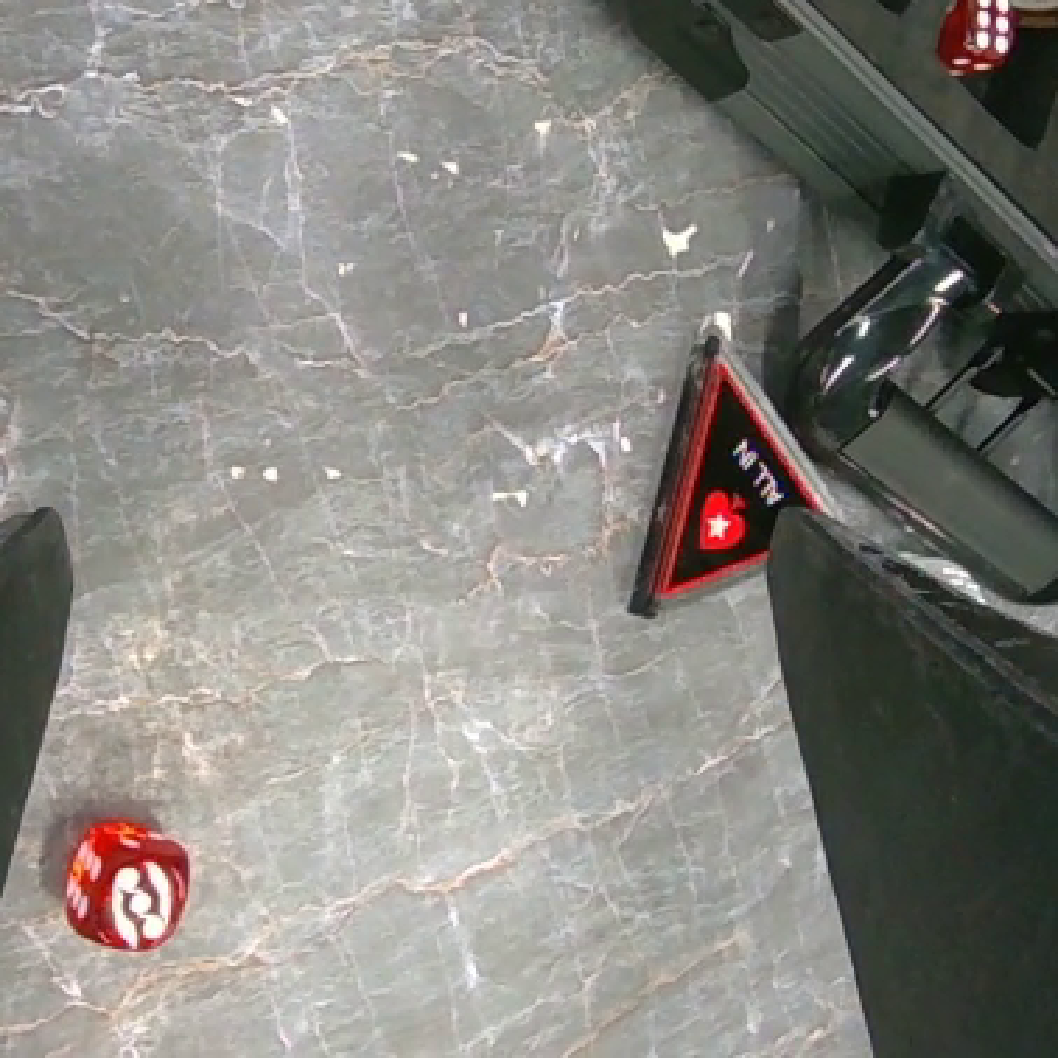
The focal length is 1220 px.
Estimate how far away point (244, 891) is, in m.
0.244
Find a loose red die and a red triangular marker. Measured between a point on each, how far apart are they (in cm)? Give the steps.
Loose red die: pixel (130, 885), depth: about 21.5 cm
Red triangular marker: pixel (726, 485), depth: about 29.6 cm
Gap in the image plane: about 14.1 cm
Depth gap = 29.6 - 21.5 = 8.1 cm
Total distance = sqrt(gap in the image plane^2 + depth gap^2) = sqrt(14.1^2 + 8.1^2) = 16.3 cm
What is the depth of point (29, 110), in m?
0.221
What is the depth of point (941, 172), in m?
0.272
